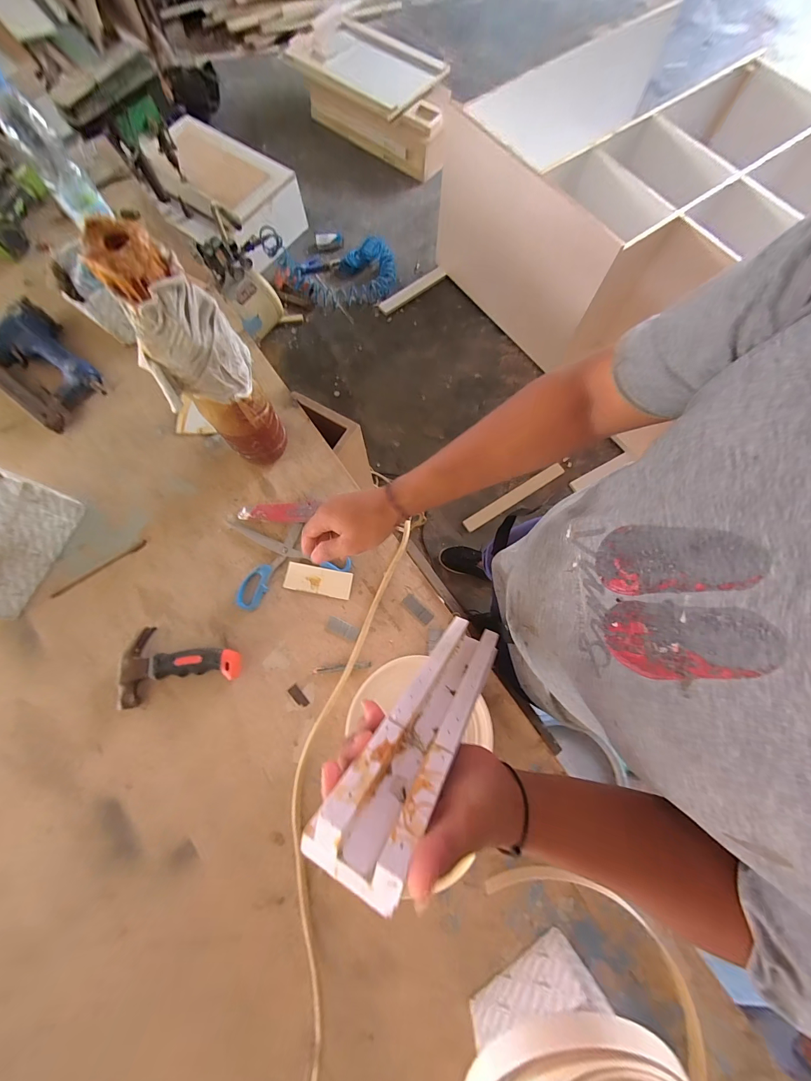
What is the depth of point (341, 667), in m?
0.50
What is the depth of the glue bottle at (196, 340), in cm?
44.2
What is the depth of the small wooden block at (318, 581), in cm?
53.1
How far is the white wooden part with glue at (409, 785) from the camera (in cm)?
30.2
